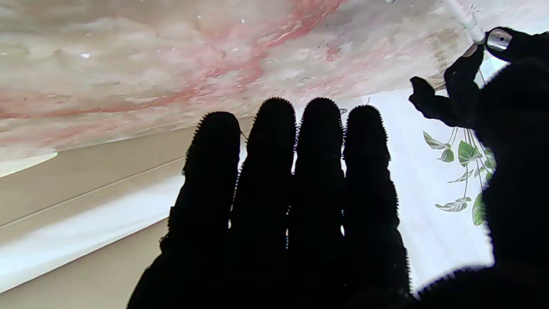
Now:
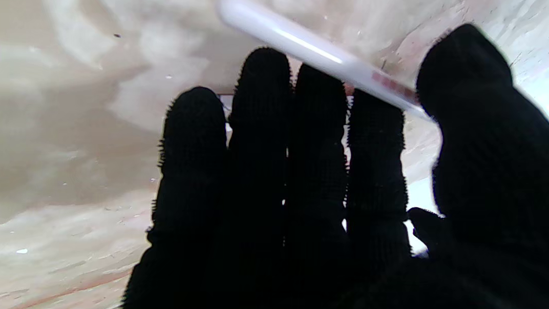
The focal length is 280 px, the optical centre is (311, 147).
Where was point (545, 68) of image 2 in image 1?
[523, 5]
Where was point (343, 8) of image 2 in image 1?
out of view
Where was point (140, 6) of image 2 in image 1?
out of view
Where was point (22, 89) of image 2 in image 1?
out of view
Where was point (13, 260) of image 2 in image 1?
[75, 62]
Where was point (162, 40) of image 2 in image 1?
out of view
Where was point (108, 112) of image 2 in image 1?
out of view
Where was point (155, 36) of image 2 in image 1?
out of view
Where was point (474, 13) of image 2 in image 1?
out of view
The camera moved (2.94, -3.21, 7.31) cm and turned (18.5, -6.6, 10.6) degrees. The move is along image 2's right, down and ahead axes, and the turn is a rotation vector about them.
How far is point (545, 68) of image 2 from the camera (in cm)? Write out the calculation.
Match in image 1: (523, 5)
Lens distortion: small
With the camera's turn undone = (523, 5) rotated by (-18.5, 6.6, -10.6) degrees = (525, 62)
Shift in x = 525 - 545 = -20 px
Pixels from centre = 525 - 311 = 214 px
Depth = (focal length · move right - pixels from centre · move ahead) / shift = (280 · 2.94 - 214 · 7.31) / (-20) = (823.2 - 1564.34) / (-20) = -741.14 / (-20) = 37.1 cm
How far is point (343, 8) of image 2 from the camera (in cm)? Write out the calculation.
Match in image 1: out of view, so can't triangulate
Estimated depth ≈ 13.4 cm
